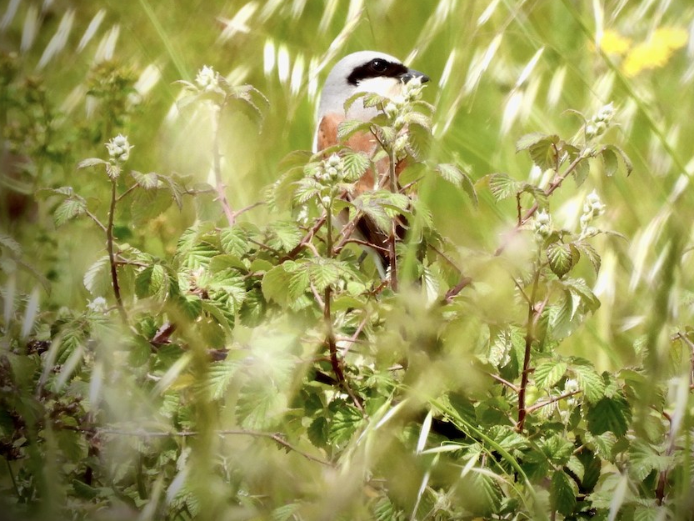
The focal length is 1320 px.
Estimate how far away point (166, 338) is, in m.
0.500
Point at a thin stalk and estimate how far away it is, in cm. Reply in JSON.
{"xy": [528, 345], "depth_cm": 48.5}
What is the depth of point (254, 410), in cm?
46.3
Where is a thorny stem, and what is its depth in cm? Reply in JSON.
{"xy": [217, 432], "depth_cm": 46.8}
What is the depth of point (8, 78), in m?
0.681
